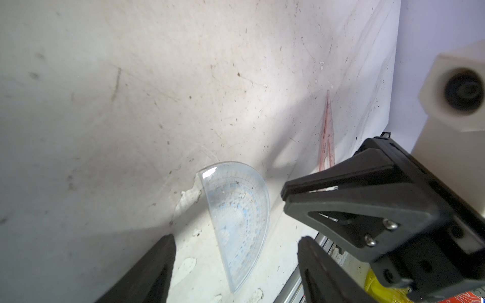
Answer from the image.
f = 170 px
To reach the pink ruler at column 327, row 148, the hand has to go right.
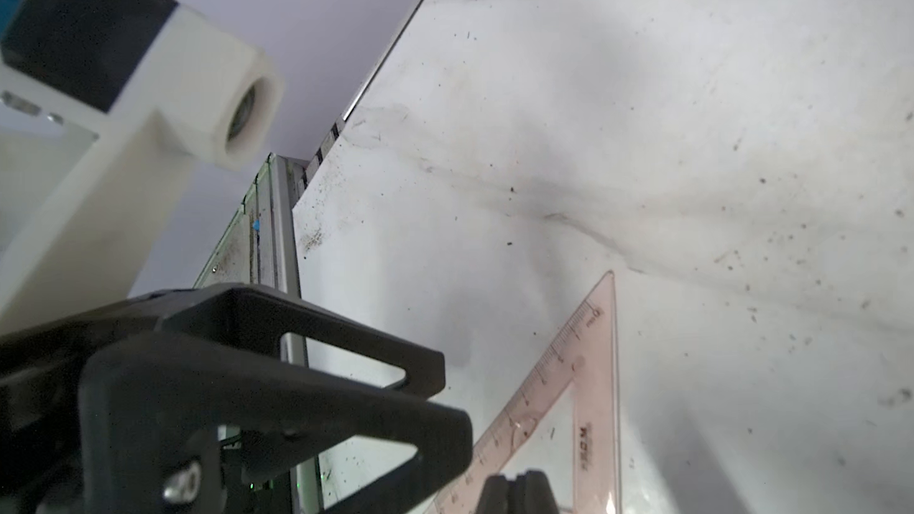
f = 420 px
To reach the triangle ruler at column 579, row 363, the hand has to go right.
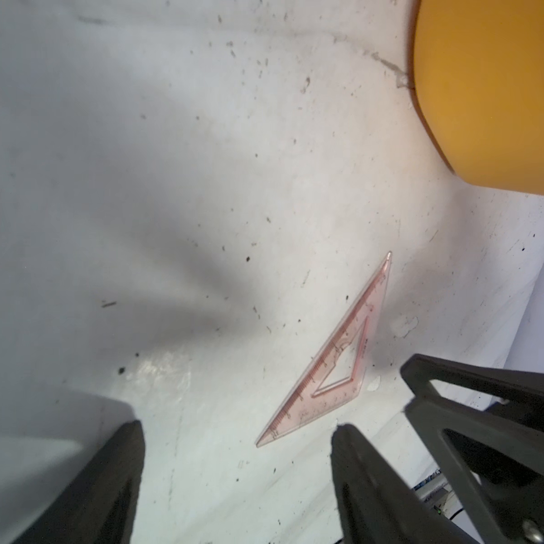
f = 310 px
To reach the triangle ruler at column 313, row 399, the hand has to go right.
